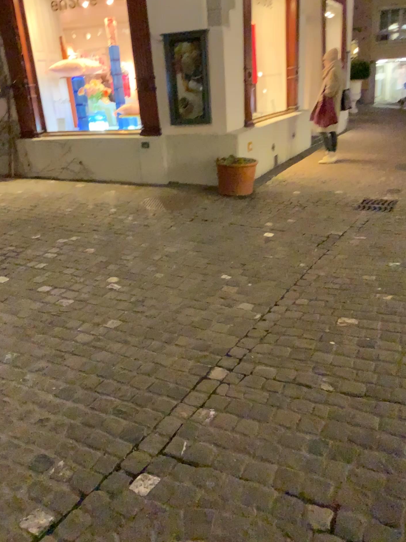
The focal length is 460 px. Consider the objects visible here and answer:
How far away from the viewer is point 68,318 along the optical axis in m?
2.80

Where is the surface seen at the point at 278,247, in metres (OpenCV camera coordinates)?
(0.63, -0.20, 3.86)

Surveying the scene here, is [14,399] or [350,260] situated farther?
[350,260]

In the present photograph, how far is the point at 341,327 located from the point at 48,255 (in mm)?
2420

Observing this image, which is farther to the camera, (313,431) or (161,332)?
(161,332)

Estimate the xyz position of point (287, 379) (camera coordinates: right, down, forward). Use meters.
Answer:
(0.40, 0.51, 2.18)

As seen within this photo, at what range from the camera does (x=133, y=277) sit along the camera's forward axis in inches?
132

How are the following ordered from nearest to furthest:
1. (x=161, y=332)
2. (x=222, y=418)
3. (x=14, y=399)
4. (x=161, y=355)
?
1. (x=222, y=418)
2. (x=14, y=399)
3. (x=161, y=355)
4. (x=161, y=332)

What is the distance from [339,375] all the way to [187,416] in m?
0.75

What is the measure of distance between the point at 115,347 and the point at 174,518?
1.14 m

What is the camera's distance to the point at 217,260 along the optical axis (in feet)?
12.0

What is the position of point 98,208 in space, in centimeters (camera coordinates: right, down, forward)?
(-113, -68, 497)

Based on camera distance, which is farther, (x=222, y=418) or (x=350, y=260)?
(x=350, y=260)

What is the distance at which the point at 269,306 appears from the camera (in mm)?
2910

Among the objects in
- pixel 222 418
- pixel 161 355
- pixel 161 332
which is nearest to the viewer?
pixel 222 418

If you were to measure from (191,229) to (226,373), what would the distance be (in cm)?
225

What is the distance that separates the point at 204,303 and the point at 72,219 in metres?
2.30

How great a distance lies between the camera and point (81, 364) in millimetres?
2353

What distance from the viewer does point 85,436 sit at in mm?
1892

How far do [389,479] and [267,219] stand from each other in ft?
10.6

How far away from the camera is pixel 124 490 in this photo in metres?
1.64

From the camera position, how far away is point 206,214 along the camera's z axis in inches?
186

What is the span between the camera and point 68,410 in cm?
203
